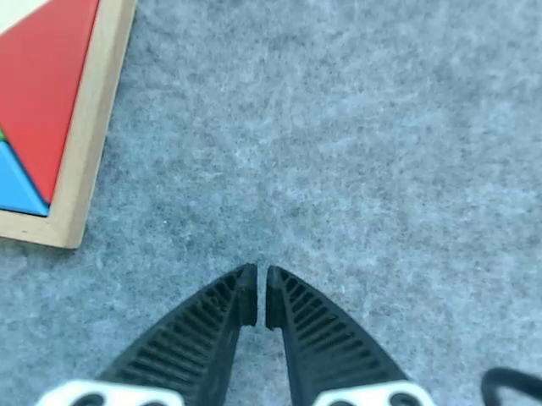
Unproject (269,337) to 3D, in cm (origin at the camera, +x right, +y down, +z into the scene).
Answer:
(-0.4, 4.7, 13.5)

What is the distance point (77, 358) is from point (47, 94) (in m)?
0.10

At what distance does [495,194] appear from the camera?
136mm

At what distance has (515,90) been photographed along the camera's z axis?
0.14 meters

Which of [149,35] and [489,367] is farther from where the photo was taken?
[149,35]

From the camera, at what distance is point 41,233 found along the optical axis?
0.444 feet

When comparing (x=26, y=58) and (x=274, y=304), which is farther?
(x=26, y=58)

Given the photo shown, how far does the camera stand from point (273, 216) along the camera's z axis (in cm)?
14.0

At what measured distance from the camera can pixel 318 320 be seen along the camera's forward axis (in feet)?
0.33

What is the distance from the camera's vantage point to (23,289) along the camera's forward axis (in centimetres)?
14.2

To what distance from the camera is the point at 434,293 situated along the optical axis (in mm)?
133

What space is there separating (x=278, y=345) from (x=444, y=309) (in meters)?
0.06

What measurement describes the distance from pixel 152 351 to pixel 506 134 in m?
0.14

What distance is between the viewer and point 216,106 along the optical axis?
0.15 m

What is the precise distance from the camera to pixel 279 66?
0.486 feet

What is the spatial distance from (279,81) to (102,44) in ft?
0.22

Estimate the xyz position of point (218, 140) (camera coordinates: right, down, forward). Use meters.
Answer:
(-0.024, -0.024, 0.145)

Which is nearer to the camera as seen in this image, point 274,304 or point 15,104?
point 274,304

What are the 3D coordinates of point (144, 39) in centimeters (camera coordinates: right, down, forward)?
(-5.5, -6.6, 15.4)

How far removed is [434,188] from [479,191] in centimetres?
1.5
